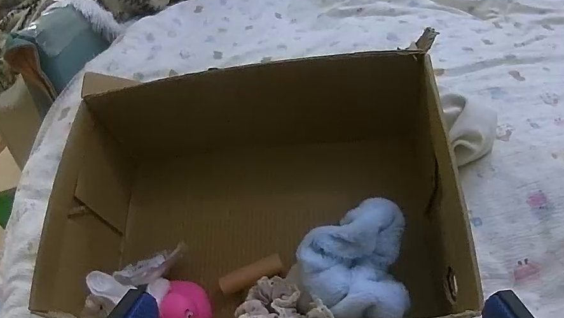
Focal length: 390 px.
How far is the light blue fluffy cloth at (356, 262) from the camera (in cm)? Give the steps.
Real size ≈ 6.6 cm
Opposite edges: (298, 266), (396, 260)
Size in the image = √((396 − 298)² + (266 − 260)²) = 98 px
Depth = focal length × real size ÷ size in the image = 390 × 6.6 ÷ 98 = 26.3 cm
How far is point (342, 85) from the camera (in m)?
0.291
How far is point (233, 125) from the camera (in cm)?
32.9
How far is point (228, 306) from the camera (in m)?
0.287
